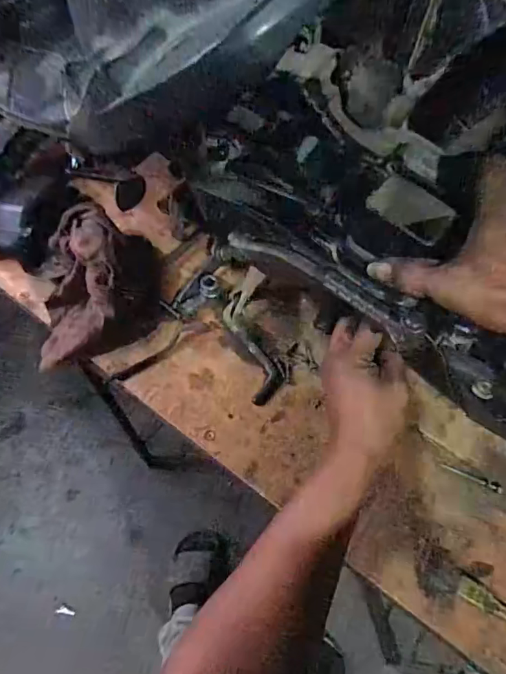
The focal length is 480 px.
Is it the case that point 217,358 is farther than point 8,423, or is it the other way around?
point 8,423

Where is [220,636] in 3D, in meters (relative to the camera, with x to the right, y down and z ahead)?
(-0.022, 0.205, 0.328)

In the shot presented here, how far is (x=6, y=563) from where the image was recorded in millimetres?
1251

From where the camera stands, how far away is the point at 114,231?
0.704 m

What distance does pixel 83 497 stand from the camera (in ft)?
4.330

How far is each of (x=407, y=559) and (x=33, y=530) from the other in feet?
3.565

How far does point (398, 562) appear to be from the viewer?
54.6cm

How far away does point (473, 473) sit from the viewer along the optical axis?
0.585 meters

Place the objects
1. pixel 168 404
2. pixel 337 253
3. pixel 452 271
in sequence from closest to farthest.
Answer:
pixel 452 271
pixel 337 253
pixel 168 404

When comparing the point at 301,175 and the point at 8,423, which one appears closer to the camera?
the point at 301,175

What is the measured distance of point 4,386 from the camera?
1369mm

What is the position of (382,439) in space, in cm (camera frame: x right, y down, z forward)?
(10.4, 8.2, 38.5)

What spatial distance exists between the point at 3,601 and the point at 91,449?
423 mm

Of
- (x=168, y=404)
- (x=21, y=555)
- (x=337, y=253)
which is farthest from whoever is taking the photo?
(x=21, y=555)

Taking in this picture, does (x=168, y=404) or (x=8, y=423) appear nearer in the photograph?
(x=168, y=404)

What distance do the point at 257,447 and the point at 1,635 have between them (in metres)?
1.058

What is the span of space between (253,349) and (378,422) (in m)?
0.326

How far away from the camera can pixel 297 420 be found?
63.5 centimetres

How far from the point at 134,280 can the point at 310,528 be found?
19.30 inches

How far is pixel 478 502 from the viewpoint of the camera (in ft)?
1.866

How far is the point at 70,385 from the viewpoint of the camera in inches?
54.21

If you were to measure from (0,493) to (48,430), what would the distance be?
0.201 meters

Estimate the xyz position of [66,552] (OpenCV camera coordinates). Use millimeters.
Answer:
(-496, 574, 1277)
